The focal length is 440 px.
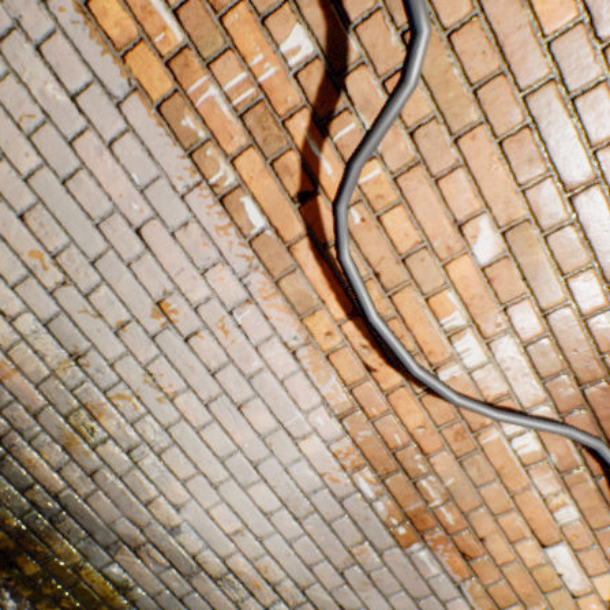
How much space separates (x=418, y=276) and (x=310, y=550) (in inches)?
46.7

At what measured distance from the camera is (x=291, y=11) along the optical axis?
1.18m

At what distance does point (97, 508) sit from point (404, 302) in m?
1.41

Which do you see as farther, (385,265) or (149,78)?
(385,265)

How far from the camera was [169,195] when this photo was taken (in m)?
1.31

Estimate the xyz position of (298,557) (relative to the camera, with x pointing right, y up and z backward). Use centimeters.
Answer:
(-4, -103, -177)

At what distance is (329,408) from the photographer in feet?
5.18

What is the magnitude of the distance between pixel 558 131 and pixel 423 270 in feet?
1.63

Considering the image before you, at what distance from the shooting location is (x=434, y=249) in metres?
1.41

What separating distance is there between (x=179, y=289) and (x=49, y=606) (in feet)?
5.14

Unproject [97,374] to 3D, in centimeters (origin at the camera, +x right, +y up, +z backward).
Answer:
(-74, -25, -147)

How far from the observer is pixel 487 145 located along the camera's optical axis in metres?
1.30

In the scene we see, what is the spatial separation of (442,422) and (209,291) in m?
0.95

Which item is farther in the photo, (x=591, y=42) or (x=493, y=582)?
(x=493, y=582)

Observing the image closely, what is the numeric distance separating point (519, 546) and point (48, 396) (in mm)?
1897

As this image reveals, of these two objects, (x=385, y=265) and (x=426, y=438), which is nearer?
(x=385, y=265)

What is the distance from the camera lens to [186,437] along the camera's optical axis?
5.15 feet

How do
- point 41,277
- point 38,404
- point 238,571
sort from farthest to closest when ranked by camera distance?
point 238,571 → point 38,404 → point 41,277

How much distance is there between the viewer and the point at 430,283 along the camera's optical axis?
1.44 m

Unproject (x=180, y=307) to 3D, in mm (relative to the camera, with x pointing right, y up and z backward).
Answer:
(-420, -10, -1421)

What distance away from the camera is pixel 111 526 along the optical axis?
5.44 ft

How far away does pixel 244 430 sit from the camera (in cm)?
158

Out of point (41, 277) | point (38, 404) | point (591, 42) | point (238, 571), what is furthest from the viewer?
point (238, 571)
